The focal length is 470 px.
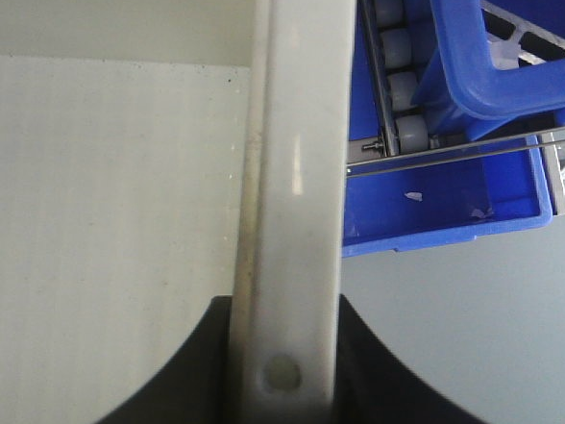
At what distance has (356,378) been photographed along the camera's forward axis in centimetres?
8.0

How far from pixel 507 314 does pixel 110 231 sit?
3.242 ft

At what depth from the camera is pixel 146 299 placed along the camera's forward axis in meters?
0.284

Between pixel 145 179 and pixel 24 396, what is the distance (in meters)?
0.148

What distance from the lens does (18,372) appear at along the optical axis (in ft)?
0.945

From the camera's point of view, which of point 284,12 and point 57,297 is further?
point 57,297

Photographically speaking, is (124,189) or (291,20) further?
(124,189)

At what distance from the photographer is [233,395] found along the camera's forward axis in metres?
0.082

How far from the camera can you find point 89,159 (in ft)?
0.959

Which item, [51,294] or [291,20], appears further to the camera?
[51,294]

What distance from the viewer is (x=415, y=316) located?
1030mm

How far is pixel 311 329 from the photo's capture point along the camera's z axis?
79 millimetres

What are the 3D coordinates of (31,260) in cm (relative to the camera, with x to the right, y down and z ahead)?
(-15.3, 2.9, 29.2)

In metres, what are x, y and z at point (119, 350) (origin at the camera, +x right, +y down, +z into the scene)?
(-0.096, 0.081, 0.283)

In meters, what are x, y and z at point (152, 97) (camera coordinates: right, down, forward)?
(-0.079, -0.070, 0.289)

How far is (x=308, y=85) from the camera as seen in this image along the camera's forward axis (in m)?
0.075

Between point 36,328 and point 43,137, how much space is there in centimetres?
11.7

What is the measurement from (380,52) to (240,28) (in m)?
0.150

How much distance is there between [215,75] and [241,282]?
0.763 feet

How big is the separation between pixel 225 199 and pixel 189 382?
0.217 meters

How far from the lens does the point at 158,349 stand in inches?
11.17
